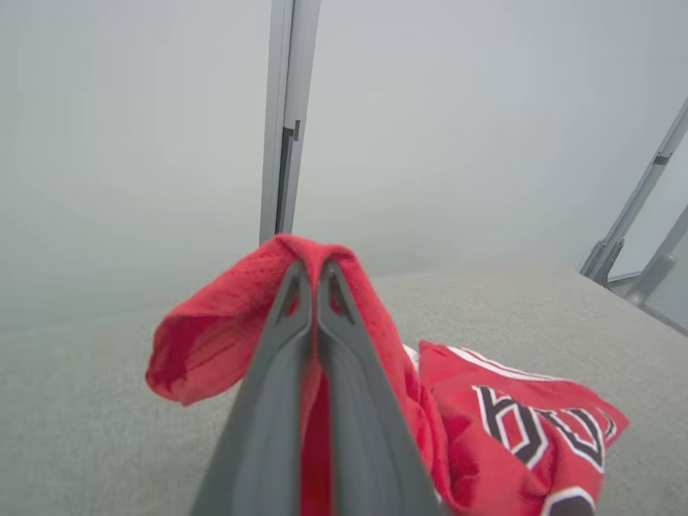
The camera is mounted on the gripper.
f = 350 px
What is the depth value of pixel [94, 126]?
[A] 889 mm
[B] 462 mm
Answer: [B] 462 mm
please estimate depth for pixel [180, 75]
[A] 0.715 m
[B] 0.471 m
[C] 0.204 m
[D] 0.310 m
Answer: [B] 0.471 m
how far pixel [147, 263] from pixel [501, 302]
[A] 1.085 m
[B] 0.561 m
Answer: [B] 0.561 m
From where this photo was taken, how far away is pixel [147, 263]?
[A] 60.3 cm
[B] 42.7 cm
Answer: [A] 60.3 cm
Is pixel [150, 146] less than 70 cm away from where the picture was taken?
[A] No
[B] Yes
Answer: [B] Yes
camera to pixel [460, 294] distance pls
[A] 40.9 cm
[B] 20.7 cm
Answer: [A] 40.9 cm
